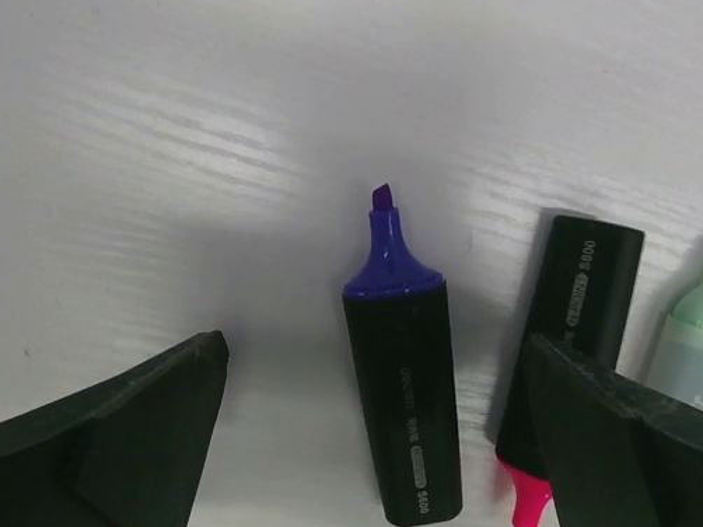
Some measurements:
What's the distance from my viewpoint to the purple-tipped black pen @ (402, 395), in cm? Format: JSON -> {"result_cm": 14.6}
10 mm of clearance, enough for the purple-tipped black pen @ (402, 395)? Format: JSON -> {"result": false}
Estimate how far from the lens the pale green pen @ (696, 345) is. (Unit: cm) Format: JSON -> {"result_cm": 15.4}
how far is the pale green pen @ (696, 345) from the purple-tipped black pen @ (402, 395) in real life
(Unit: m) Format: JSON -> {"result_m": 0.085}
